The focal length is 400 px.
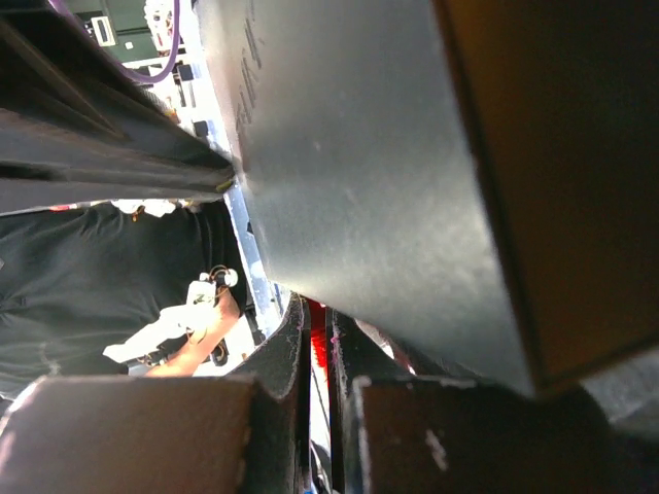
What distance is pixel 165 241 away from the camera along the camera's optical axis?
935 mm

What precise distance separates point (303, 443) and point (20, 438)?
45mm

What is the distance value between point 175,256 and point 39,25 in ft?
2.805

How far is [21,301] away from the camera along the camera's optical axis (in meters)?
0.855

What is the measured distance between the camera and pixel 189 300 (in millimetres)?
920

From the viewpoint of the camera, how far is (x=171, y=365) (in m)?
0.910

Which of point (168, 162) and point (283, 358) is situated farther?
point (168, 162)

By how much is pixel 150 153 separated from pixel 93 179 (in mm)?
19

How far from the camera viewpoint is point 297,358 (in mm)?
87

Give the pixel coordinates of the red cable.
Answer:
(318, 348)

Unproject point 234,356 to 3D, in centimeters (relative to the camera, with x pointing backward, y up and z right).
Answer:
(-101.4, -27.4, -23.5)

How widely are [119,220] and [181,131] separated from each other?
0.893 meters

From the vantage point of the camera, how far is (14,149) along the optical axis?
0.346 ft

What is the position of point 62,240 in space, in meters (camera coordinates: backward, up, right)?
(-0.889, 0.017, -0.591)

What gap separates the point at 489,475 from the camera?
30 mm

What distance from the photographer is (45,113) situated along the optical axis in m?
0.120

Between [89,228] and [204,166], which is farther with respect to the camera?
[89,228]

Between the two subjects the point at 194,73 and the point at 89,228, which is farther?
the point at 89,228
